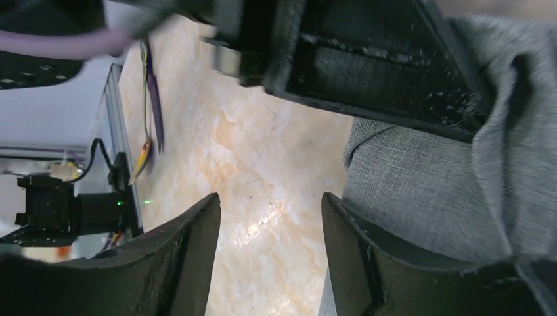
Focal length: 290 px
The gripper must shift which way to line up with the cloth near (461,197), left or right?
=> Going by the photo, right.
